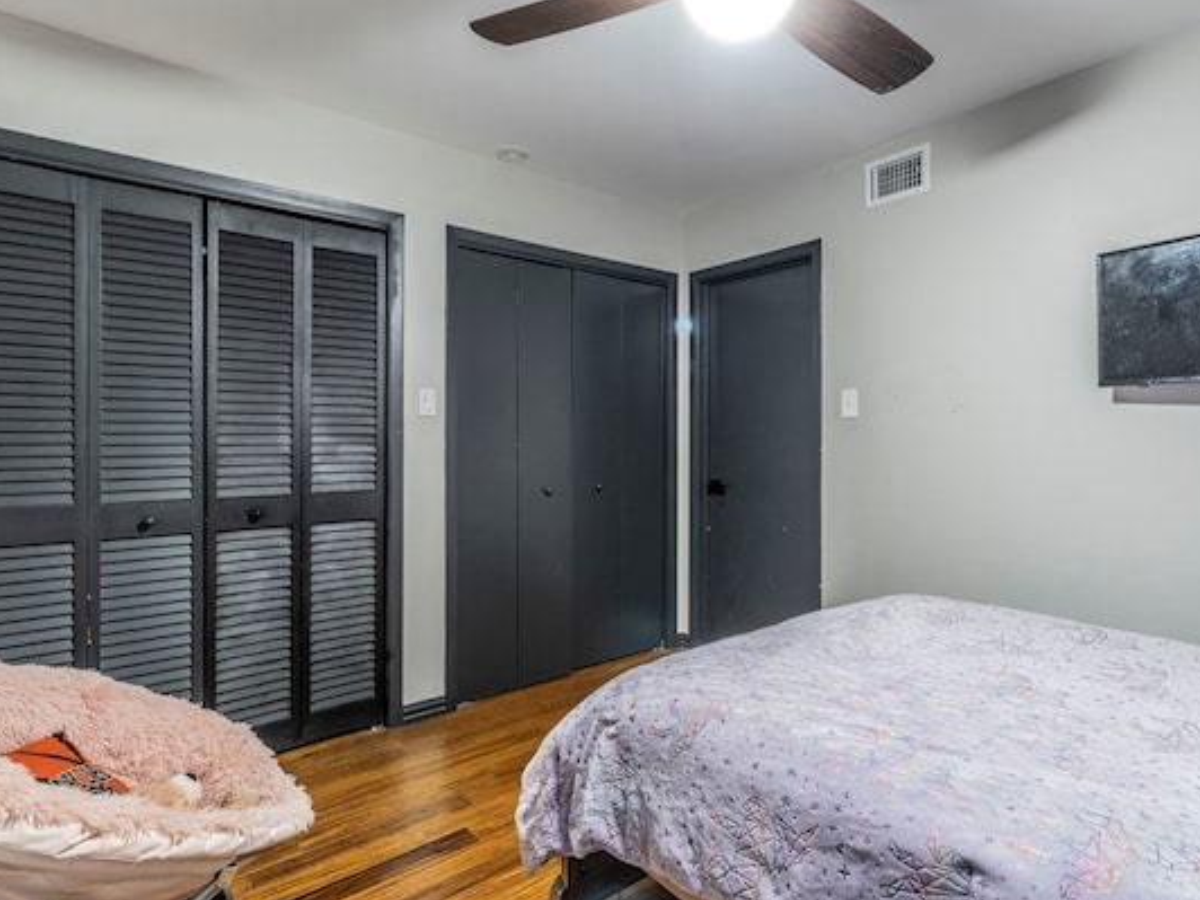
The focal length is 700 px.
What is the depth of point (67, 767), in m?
1.415
